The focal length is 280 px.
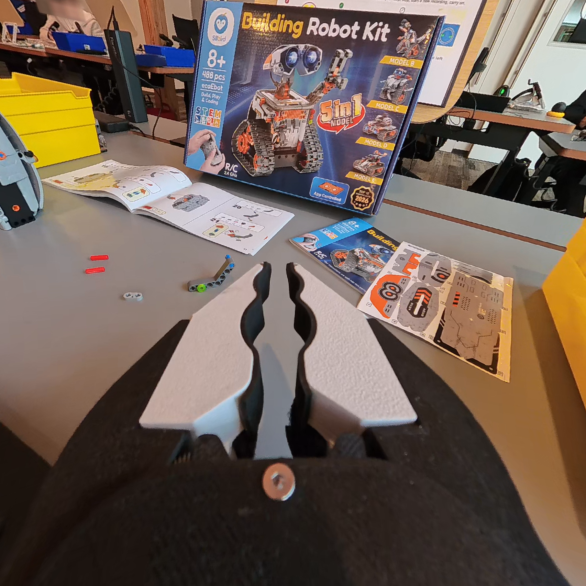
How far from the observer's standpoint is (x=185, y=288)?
267mm

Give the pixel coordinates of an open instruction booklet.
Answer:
[182, 205]

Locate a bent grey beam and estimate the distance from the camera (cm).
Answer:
(212, 278), 27.1 cm

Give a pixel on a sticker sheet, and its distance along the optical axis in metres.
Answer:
[446,309], 0.282 metres

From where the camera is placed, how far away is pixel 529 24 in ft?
9.712

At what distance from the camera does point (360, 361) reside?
8.0 centimetres

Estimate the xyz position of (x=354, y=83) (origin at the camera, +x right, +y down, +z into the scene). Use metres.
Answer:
(0.078, -0.264, 0.347)

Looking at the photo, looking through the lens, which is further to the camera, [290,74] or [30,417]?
[290,74]

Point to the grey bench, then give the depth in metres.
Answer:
(61,316), 0.225 metres

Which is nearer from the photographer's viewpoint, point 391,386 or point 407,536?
point 407,536

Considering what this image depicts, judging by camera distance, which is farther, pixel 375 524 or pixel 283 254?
pixel 283 254

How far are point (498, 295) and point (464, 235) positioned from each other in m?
0.137

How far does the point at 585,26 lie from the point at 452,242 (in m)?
4.437

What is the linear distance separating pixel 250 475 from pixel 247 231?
0.328m

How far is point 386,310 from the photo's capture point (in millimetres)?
271

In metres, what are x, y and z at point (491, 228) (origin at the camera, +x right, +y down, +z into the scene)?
(0.313, -0.102, 0.444)

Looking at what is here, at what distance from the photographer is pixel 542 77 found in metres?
3.102

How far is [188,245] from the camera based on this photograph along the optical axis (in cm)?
32.2

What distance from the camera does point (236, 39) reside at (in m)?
0.378

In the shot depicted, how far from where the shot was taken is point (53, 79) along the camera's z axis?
2.510 meters

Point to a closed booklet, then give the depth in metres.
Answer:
(342, 244), 0.352 metres

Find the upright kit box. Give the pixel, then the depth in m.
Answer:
[310, 102], 0.367 m

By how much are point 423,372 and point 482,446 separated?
0.067 ft
